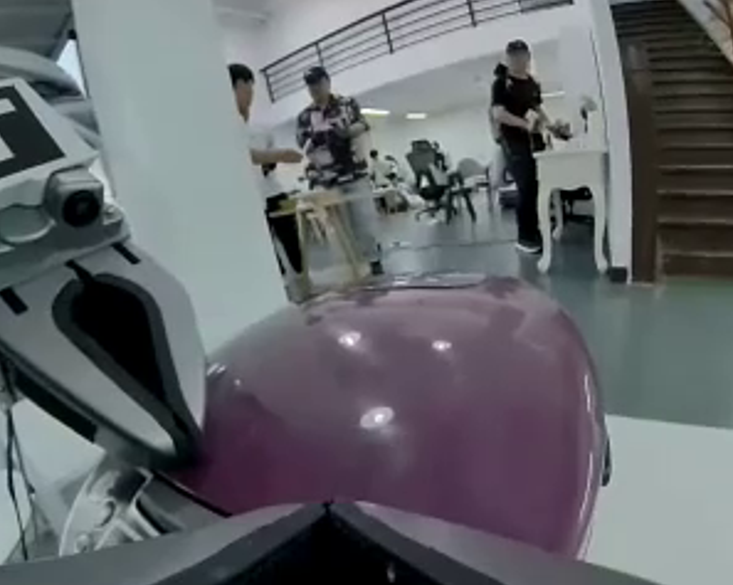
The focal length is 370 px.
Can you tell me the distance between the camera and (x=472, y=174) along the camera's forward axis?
5.301m

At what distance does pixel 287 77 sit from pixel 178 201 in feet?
23.400

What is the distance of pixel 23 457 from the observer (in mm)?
580

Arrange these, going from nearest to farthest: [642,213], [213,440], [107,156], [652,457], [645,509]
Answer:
[213,440] < [645,509] < [652,457] < [107,156] < [642,213]

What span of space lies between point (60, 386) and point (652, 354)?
6.046 ft

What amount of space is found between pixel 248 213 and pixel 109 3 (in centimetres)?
55.8

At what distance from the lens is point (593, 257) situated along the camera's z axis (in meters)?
2.484

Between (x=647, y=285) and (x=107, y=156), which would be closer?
(x=107, y=156)

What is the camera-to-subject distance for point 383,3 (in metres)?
5.658

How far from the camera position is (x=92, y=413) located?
0.110 metres

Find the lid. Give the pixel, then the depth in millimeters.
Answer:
(410, 398), 145 millimeters

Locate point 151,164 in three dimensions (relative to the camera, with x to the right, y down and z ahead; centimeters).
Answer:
(-43.0, -27.0, 67.2)

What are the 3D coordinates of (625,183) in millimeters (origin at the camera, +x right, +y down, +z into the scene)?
(1446, -619, 1867)

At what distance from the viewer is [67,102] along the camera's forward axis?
70.1cm

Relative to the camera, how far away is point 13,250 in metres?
0.114

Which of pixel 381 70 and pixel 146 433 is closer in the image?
pixel 146 433

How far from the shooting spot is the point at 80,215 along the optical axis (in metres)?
0.140

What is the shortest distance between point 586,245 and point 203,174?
2902 mm
